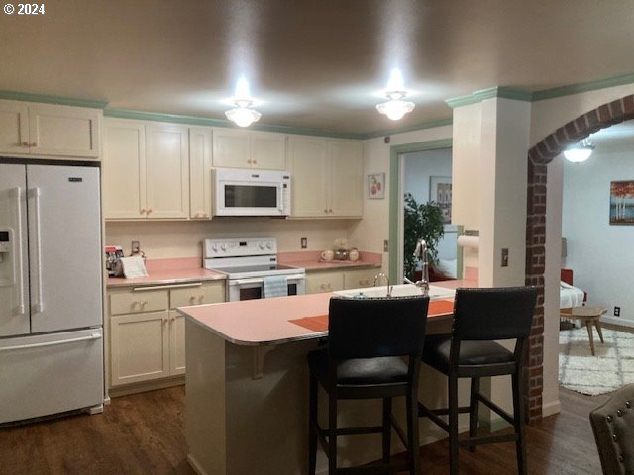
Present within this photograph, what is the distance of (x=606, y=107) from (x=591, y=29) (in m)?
0.98

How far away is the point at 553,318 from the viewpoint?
11.8ft

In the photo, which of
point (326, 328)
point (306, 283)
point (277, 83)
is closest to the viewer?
point (326, 328)

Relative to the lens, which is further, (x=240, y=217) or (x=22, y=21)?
(x=240, y=217)

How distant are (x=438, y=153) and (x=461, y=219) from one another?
387 centimetres

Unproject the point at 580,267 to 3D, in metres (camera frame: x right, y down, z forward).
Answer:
(3.51, 0.40, 6.91)

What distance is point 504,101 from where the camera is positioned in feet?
10.8

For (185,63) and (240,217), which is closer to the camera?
(185,63)

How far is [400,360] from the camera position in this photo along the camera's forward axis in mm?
2484

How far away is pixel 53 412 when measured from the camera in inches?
139

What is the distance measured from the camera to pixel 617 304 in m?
6.51

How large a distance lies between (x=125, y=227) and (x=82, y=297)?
38.6 inches

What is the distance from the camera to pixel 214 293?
426 cm

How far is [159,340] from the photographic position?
4070mm

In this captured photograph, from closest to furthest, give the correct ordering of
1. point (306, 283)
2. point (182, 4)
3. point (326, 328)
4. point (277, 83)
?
point (182, 4)
point (326, 328)
point (277, 83)
point (306, 283)

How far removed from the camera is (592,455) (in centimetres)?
307

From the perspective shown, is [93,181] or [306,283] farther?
[306,283]

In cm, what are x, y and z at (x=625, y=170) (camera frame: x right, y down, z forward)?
(382, -83, 642)

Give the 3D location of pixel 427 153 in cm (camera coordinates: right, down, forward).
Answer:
(151, -114, 707)

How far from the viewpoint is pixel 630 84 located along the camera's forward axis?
9.38ft

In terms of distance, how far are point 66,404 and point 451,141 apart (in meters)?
3.58

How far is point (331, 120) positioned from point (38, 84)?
7.41 feet

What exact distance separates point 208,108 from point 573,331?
488 cm
